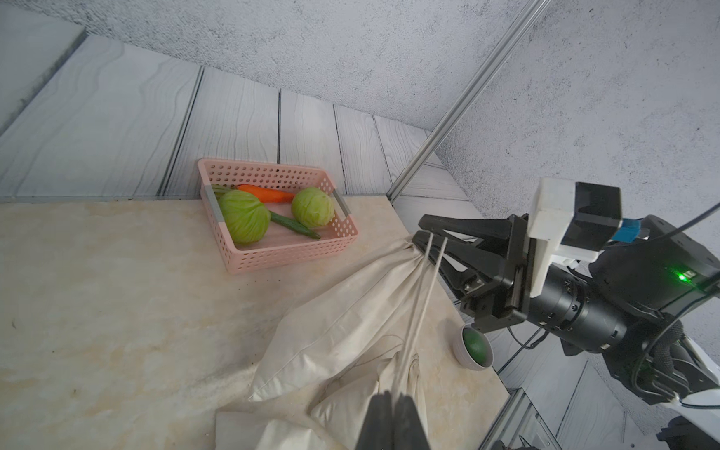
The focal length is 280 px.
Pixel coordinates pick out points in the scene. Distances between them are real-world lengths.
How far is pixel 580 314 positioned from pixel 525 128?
0.655 m

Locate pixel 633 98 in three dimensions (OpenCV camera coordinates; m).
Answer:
(0.595, -0.258, 0.572)

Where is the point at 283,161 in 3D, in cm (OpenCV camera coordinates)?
(-16.8, -13.0, 64.7)

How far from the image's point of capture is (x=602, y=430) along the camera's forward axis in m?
0.670

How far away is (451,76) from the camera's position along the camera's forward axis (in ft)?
2.676

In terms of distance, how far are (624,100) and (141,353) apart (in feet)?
3.284

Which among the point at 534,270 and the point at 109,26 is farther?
the point at 109,26

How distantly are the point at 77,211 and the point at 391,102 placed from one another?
0.712 metres

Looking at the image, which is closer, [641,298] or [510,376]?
[641,298]

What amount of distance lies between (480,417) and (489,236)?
603mm

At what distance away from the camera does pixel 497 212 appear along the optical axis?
0.792m

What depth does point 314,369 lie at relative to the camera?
23.1 cm

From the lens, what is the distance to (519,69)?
72.2 centimetres

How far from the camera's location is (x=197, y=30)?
0.544m

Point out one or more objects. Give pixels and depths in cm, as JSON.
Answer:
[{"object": "pink basket", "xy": [285, 257], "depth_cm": 57.1}]

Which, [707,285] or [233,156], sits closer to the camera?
[707,285]

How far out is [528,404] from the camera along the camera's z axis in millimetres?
655

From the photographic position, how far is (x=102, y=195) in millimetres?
488
